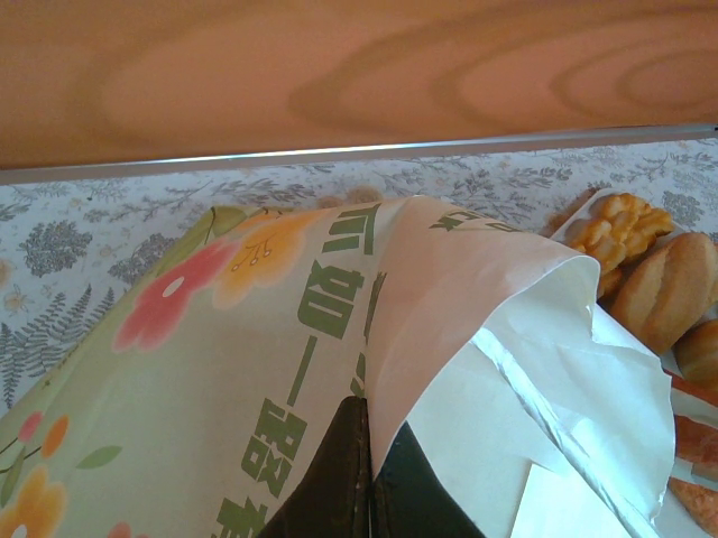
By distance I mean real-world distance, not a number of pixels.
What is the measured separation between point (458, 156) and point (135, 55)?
36.9 centimetres

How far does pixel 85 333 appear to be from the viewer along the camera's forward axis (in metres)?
0.355

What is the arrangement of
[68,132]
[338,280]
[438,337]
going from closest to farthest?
[438,337]
[338,280]
[68,132]

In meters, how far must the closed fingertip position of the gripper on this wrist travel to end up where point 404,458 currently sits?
0.031

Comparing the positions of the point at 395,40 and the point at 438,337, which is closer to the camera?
the point at 438,337

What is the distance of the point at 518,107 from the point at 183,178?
42.7 centimetres

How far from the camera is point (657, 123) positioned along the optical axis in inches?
26.24

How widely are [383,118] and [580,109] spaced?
0.289 m

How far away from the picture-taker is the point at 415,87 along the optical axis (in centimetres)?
51.0

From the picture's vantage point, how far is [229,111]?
475 mm

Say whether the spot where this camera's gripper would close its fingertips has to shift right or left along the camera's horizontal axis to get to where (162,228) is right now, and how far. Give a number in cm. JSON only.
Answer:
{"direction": "left", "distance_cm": 19.4}

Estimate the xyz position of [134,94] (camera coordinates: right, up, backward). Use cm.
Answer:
(-22.6, 17.4, -43.5)

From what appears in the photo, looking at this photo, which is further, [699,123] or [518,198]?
[699,123]

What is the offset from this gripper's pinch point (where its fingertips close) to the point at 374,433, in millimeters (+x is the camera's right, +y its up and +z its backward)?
(1, 5, 21)

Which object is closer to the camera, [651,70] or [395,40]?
[395,40]

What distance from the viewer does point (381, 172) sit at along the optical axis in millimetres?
510

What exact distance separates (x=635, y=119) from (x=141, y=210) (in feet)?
2.246

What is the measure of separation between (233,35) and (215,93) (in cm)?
6.5

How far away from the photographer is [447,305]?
0.093m

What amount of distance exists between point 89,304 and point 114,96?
0.211 metres

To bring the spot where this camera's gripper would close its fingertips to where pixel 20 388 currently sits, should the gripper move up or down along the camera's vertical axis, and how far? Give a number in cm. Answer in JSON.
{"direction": "down", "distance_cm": 5.7}

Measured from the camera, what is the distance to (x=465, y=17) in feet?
1.497

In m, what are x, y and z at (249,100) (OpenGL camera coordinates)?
(-0.119, 0.181, -0.471)

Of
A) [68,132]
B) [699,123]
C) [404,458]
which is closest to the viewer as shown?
[404,458]

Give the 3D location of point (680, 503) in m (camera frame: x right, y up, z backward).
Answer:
(0.246, -0.181, -0.333)

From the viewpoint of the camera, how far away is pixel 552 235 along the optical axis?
464mm

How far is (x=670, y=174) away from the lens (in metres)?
0.579
